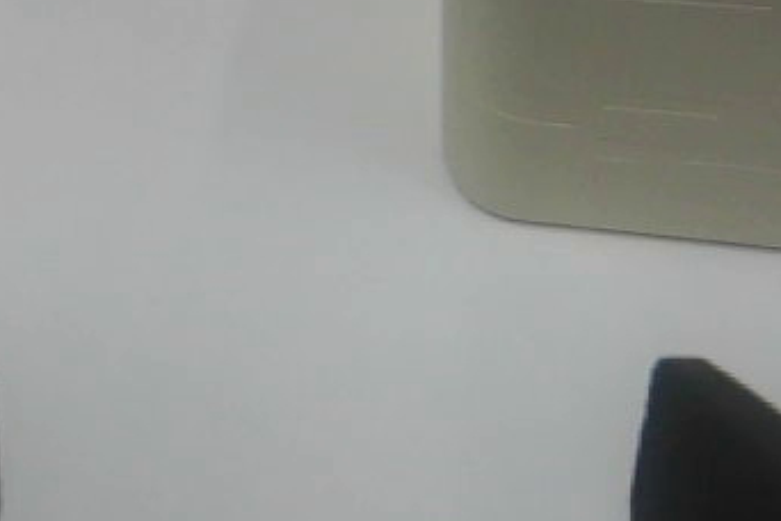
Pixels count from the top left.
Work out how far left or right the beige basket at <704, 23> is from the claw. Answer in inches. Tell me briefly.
Should be 4 inches right.
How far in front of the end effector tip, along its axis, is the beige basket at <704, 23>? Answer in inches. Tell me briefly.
8 inches along the approach axis.
